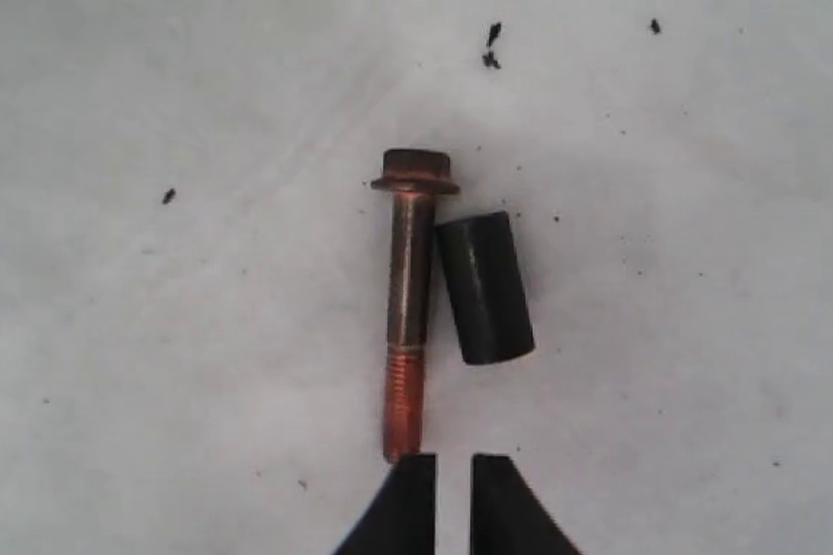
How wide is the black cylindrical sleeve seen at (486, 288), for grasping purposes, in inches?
About 0.7 inches

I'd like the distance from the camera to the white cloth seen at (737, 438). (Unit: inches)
About 7.3 inches

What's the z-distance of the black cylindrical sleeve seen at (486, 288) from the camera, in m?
About 0.159 meters

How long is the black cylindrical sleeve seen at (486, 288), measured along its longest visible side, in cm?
About 3.3 centimeters

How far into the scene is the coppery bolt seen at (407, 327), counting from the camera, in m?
About 0.164 meters

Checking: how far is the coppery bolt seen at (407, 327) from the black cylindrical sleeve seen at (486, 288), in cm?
About 2.1 centimeters

